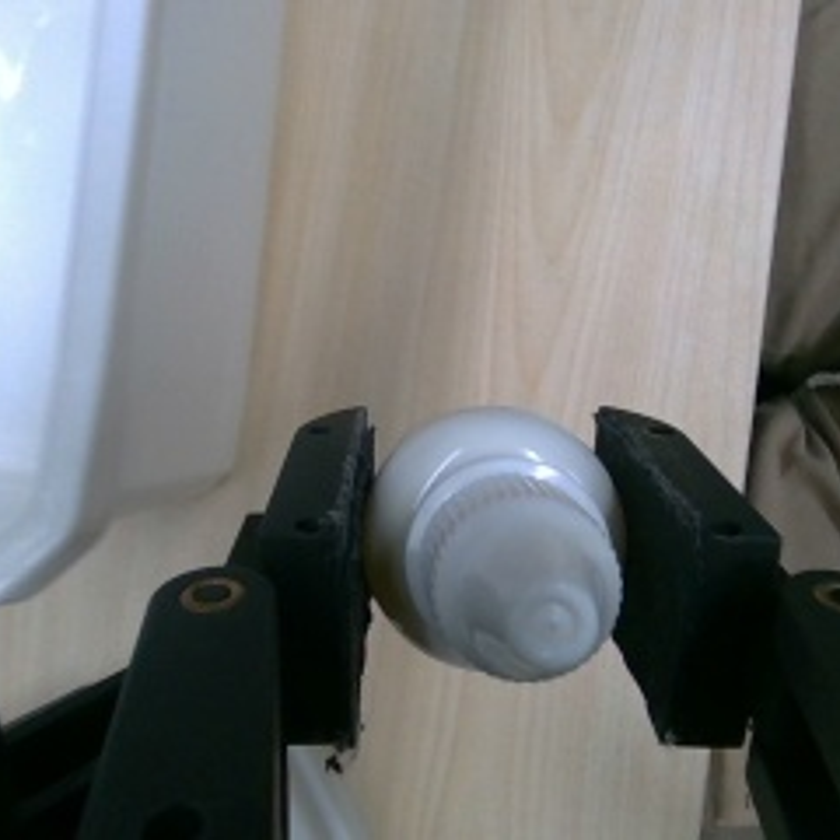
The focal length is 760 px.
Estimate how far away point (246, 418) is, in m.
0.241
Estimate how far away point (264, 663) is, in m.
0.062
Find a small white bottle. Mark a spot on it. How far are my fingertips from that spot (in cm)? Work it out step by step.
Where the fingertips would meet: at (481, 471), depth ~ 11.4 cm
Small white bottle: at (495, 516), depth ~ 8.1 cm
Ahead = object depth - fingertip depth = 8.1 - 11.4 = -3.3 cm
Right of the fingertips ~ -0.1 cm
Down from the fingertips ~ 0.3 cm
Straight-line distance = sqrt(ahead**2 + right**2 + down**2) = sqrt((-3.3)**2 + (-0.1)**2 + 0.3**2) = 3.3 cm
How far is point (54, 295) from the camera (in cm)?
24.4
